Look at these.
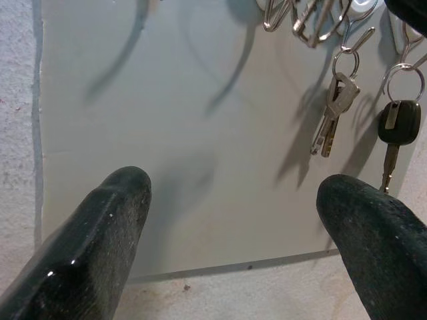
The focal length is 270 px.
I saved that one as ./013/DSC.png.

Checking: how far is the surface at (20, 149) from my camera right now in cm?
13.1
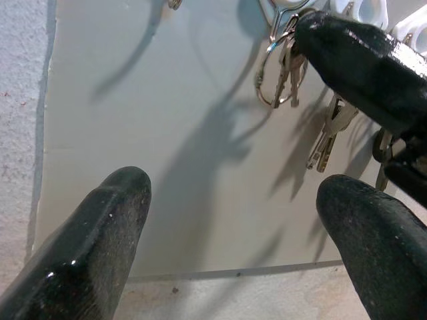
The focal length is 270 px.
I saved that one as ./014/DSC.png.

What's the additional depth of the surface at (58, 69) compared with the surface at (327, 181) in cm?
2.9
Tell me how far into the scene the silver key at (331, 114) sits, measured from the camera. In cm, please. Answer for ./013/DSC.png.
19.1
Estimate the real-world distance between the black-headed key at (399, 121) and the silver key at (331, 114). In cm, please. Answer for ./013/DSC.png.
5.9
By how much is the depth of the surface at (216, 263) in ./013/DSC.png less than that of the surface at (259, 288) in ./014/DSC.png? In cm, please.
3.5
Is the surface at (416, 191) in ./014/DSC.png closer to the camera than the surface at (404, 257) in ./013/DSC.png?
No
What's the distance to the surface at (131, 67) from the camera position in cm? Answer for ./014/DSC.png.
13.7
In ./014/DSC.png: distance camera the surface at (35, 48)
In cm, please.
12.1
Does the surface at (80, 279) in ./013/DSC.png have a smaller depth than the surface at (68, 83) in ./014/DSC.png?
Yes
